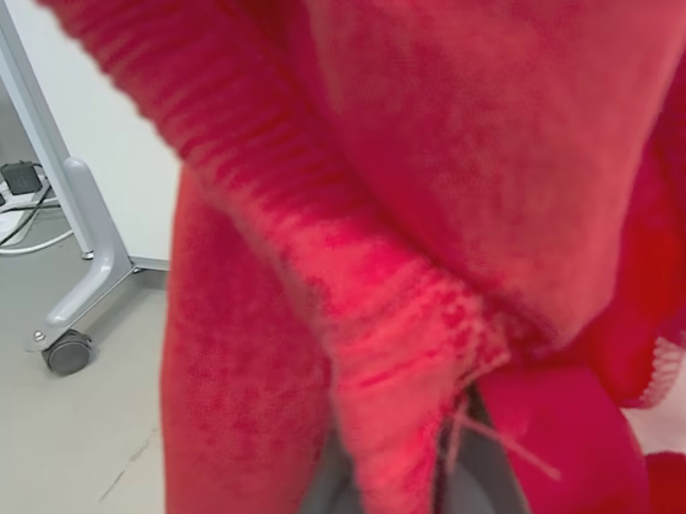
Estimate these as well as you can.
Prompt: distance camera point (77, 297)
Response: 91.0 cm

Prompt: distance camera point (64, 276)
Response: 110.5 cm

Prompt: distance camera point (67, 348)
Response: 87.5 cm

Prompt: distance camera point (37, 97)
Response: 85.7 cm

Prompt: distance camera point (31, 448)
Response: 78.2 cm

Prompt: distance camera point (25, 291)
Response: 108.8 cm

